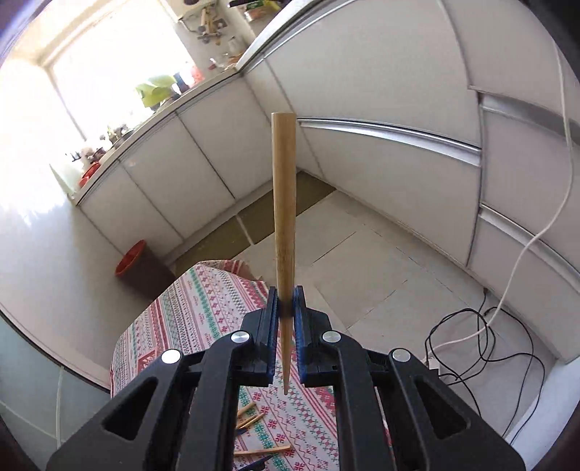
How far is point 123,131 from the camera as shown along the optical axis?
4.006 ft

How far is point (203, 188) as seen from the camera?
3.838 feet

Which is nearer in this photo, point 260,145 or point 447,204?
point 447,204

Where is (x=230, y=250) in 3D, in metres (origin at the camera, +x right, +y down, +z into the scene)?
(-0.285, 0.057, 1.121)

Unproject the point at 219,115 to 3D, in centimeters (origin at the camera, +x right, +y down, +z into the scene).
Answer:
(-35.0, -64.6, 100.3)

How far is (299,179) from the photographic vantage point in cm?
131.6

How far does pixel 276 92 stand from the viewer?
780 millimetres

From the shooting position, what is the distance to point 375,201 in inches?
27.85

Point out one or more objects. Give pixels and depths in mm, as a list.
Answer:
- tapered tan wooden chopstick (285,202): 80 mm

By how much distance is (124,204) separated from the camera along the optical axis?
1008 mm

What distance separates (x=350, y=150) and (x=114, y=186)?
1.183 metres

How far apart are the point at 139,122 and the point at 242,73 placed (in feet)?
3.085

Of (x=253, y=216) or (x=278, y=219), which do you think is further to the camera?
(x=253, y=216)

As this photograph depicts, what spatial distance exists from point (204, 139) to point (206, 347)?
1013 mm

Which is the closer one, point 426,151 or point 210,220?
point 426,151

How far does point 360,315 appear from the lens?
1.918 ft

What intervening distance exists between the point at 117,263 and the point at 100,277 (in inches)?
8.48

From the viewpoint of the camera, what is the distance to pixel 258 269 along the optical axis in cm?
92.7
